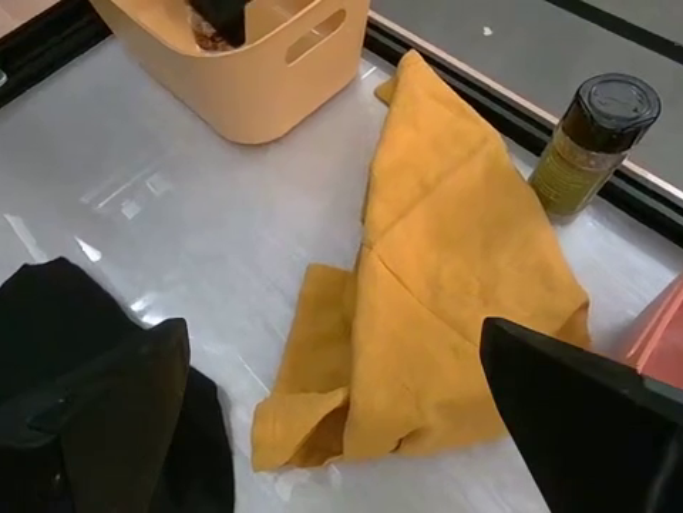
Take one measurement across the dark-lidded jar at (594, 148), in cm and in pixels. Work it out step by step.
Physical size ~ 4.6 cm
Edge pixels: (559, 120), (616, 166)
Apparent size = sqrt((616 - 559)**2 + (166 - 120)**2) = 73 px
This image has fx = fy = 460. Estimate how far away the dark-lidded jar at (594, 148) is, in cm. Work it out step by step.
Distance = focal length * physical size / apparent size = 460 * 4.6 / 73 = 29.0 cm
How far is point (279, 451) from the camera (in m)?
0.267
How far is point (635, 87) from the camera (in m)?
0.267
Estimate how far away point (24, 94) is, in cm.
48.7
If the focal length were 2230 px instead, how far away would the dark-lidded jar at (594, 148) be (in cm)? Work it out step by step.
Distance = focal length * physical size / apparent size = 2230 * 4.6 / 73 = 140.5 cm
